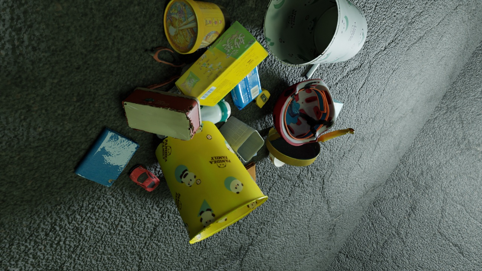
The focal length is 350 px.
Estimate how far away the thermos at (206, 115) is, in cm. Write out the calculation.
Edges: (156, 135), (230, 110)
True size across the view ≈ 21.5 cm
Apparent size = √((230 − 156)² + (135 − 110)²) = 78 px
Distance = focal length × true size / apparent size = 350 × 21.5 / 78 = 96.5 cm
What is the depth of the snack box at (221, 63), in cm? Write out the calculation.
Edges: (186, 95), (249, 32)
True size across the view ≈ 22.0 cm
Apparent size = √((249 − 186)² + (95 − 32)²) = 89 px
Distance = focal length × true size / apparent size = 350 × 22.0 / 89 = 86.5 cm
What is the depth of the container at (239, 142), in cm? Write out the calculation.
Edges: (224, 123), (256, 155)
True size across the view ≈ 14.1 cm
Apparent size = √((256 − 224)² + (155 − 123)²) = 45 px
Distance = focal length × true size / apparent size = 350 × 14.1 / 45 = 109.7 cm
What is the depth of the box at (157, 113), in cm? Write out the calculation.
Edges: (122, 105), (201, 120)
True size across the view ≈ 18.5 cm
Apparent size = √((201 − 122)² + (120 − 105)²) = 80 px
Distance = focal length × true size / apparent size = 350 × 18.5 / 80 = 80.9 cm
